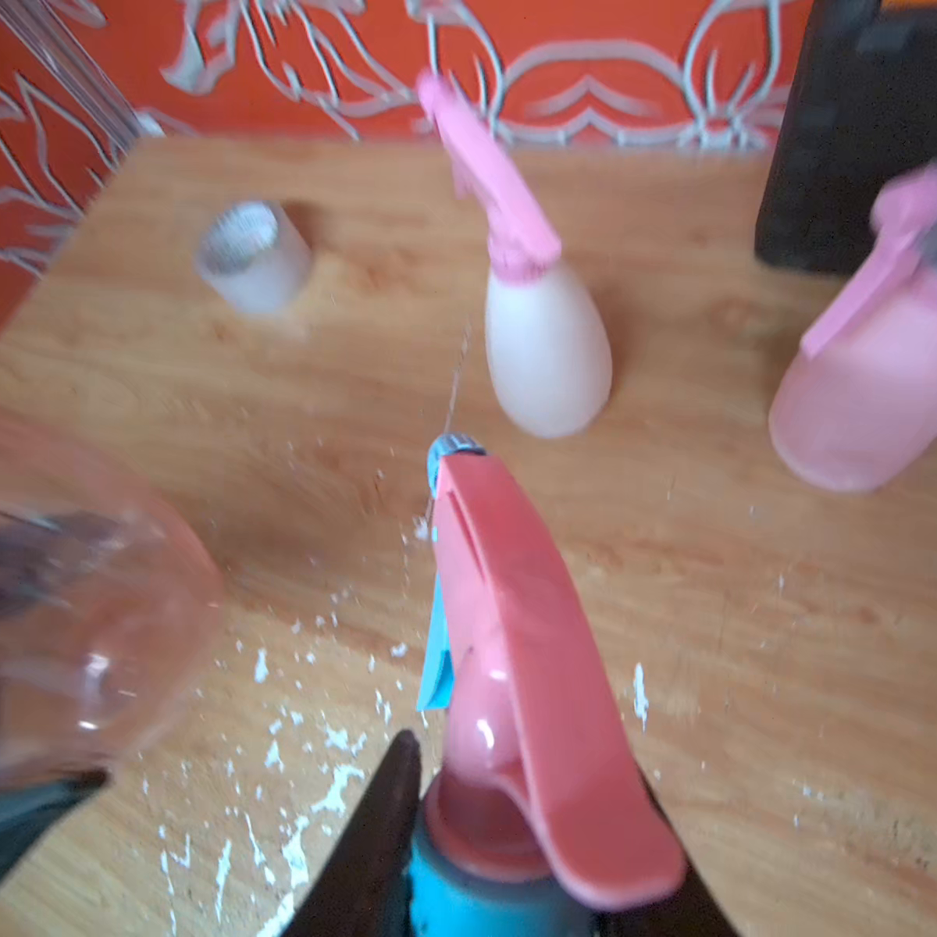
Estimate the real-world distance between the tape roll near [266, 278] and the pink spray nozzle near [521, 236]. Reply in plain English.
The tape roll near [266, 278] and the pink spray nozzle near [521, 236] sit about 33.7 centimeters from each other.
For my lab report, what is the width of the tape roll near [266, 278]? Reply in plain English.
The real width of the tape roll near [266, 278] is roughly 10.8 centimeters.
Camera-to-pink spray nozzle near [521, 236] range? Reply in plain English.
Seen from the camera, the pink spray nozzle near [521, 236] lies at a depth of 23.0 centimeters.
